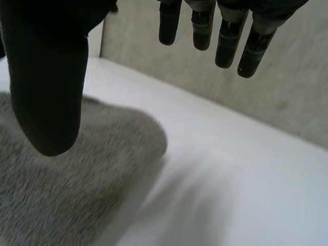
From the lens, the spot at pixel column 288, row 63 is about 55.6 cm away.
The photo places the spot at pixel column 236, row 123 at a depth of 54.8 cm.
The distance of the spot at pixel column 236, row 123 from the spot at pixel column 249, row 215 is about 33.5 cm.
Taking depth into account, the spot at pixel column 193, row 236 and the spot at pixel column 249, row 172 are 17.3 cm apart.
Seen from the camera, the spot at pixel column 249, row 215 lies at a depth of 24.6 cm.
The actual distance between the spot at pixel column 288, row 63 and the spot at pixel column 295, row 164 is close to 29.8 cm.
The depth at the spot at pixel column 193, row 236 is 21.0 cm.
